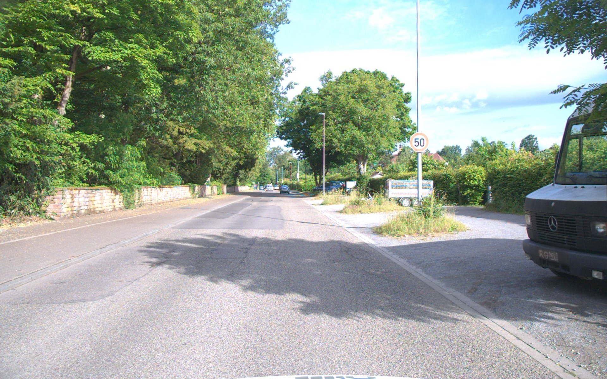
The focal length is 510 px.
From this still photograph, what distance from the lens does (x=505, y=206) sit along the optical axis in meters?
21.0

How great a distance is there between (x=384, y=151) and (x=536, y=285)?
6032cm

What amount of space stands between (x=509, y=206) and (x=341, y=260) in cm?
1351

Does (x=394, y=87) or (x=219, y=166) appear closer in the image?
(x=394, y=87)

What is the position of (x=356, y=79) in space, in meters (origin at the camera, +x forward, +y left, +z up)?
(55.18, -5.19, 10.99)

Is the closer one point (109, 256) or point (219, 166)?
point (109, 256)

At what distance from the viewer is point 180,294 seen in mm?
6231

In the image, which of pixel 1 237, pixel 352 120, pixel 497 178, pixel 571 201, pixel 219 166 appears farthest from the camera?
pixel 219 166

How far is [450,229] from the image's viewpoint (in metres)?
14.1

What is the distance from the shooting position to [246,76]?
97.4ft

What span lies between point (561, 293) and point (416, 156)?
3990cm

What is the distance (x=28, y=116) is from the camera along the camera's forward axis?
52.3 feet

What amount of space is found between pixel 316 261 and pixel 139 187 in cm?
2426

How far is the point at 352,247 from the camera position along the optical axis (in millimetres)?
11419

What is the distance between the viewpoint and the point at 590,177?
662 centimetres

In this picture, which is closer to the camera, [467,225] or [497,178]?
[467,225]

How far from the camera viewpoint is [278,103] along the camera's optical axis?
4316cm

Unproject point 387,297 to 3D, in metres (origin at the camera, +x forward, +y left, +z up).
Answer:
(6.28, -0.98, -1.30)

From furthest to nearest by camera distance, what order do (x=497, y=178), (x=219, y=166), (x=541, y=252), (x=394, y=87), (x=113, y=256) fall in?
(x=219, y=166)
(x=394, y=87)
(x=497, y=178)
(x=113, y=256)
(x=541, y=252)

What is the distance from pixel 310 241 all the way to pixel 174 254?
378cm

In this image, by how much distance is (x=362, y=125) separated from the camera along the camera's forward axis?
56.7m

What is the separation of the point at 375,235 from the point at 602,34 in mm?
8938

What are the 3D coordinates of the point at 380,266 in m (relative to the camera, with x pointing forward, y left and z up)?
(8.75, -1.23, -1.30)
